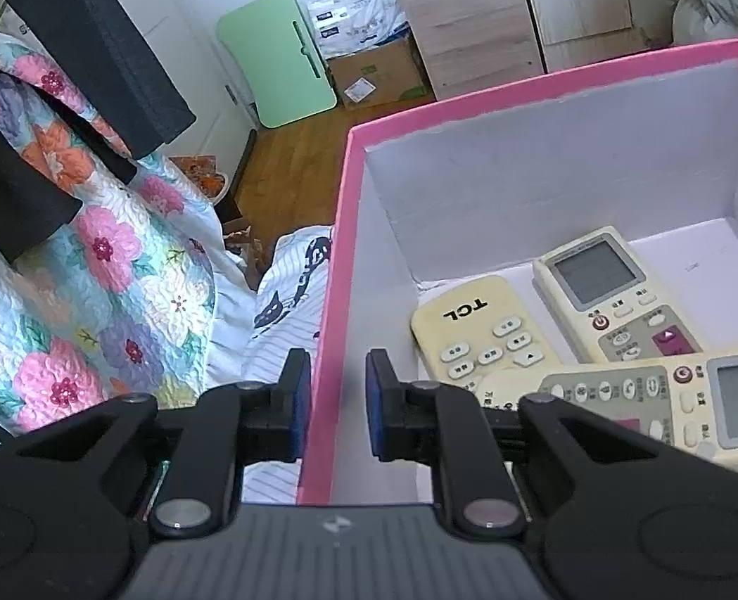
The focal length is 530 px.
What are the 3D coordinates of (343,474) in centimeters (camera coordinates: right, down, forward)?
(-0.6, 4.8, 14.0)

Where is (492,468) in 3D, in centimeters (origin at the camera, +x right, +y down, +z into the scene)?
(1.8, 2.5, 7.4)

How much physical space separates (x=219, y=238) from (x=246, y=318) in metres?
0.216

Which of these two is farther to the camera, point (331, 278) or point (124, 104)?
point (124, 104)

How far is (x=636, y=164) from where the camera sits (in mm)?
232

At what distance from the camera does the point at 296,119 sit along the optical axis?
2298 millimetres

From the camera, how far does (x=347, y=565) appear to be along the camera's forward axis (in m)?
0.057

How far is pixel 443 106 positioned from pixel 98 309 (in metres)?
0.819

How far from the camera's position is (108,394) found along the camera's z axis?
0.747m

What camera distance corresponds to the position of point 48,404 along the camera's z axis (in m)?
0.645

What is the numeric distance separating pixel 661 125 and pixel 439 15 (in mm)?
1728

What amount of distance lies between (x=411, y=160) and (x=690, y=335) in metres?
0.156

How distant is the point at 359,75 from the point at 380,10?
0.961 ft

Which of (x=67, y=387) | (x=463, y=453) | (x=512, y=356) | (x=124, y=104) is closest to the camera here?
(x=463, y=453)

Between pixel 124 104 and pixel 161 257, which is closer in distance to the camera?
pixel 124 104

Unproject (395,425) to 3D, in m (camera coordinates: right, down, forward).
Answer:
(0.005, 0.024, 0.097)

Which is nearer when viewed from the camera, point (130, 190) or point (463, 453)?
point (463, 453)

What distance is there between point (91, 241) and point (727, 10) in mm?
1241

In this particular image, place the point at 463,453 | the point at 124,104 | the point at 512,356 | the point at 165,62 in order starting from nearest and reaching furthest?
the point at 463,453, the point at 512,356, the point at 124,104, the point at 165,62

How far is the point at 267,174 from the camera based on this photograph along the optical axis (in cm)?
203.6

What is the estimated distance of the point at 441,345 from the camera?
0.831ft

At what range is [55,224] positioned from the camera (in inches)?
28.52

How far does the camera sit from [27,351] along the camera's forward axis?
611mm
